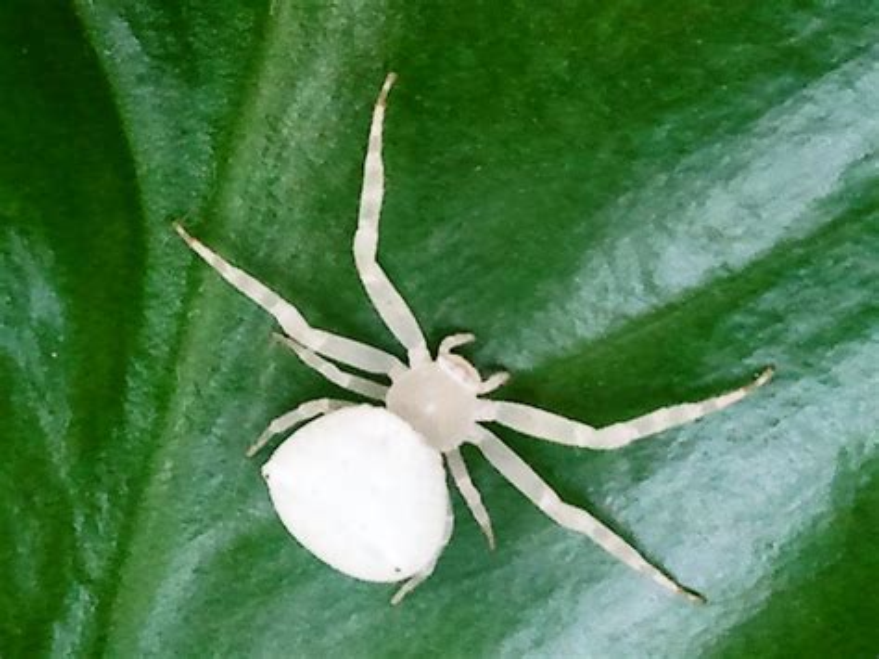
[INFO] the white spider near (414, 426) z-depth: 0.105 m
[INFO] the spot at pixel (191, 199) z-depth: 0.098 m
[INFO] the spot at pixel (661, 195) z-depth: 0.095 m
